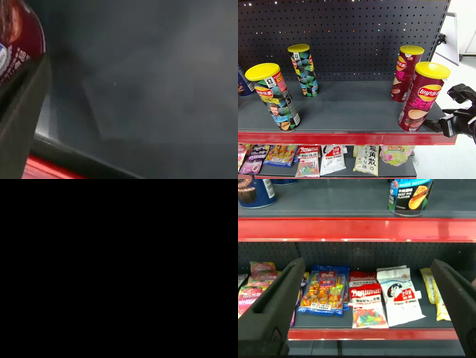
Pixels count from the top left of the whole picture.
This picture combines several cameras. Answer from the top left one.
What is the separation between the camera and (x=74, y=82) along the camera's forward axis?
0.483 ft

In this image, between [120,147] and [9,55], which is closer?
[9,55]

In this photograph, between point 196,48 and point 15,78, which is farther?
point 196,48

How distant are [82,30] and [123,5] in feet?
0.079

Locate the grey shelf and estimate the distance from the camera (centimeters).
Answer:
[170,18], 15.1 centimeters

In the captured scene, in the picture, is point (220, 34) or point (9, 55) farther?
point (220, 34)

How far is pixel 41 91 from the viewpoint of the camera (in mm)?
119

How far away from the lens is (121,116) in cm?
14.2

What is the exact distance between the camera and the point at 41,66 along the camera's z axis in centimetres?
12.1

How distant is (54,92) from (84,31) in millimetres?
33

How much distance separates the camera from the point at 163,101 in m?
0.142

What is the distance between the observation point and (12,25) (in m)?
0.119

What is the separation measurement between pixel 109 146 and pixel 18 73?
0.171ft

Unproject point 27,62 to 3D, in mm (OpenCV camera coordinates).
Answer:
(-35, -10, 122)

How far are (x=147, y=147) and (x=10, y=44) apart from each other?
72 millimetres

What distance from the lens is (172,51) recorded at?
0.482 ft

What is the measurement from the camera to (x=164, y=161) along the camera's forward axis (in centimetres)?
13.7

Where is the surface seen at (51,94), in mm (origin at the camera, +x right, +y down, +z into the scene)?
(-31, 2, 147)
